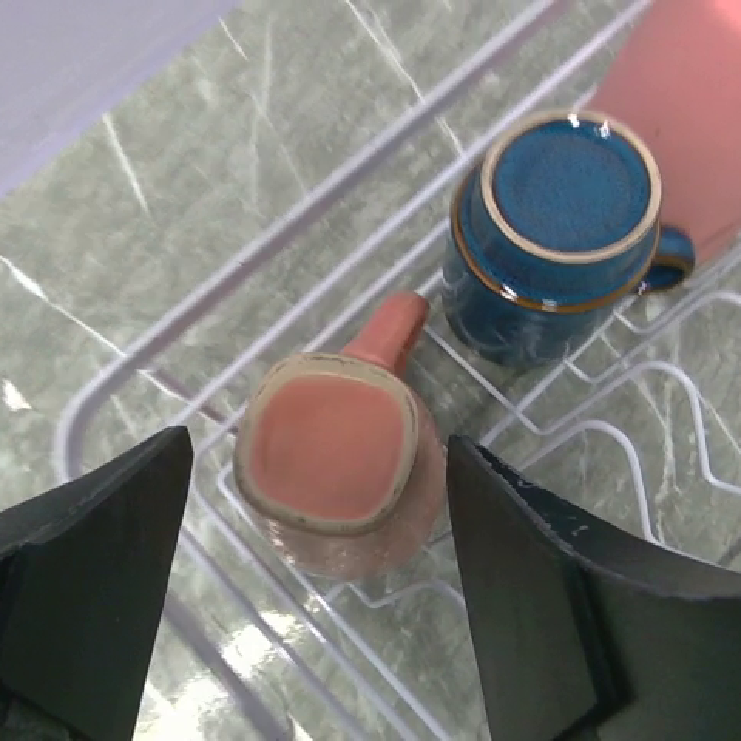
Q1. If you want to line up with the dark navy cup at x=558, y=235, is it a left or a right move?
A1. right

Q2. Before grasping the pink cup at x=726, y=84, should you move the gripper right?
A2. Yes.

Q3. Does the TCP fall short of the dark navy cup at x=558, y=235 after 13 centimetres along its heading?
A3. No.

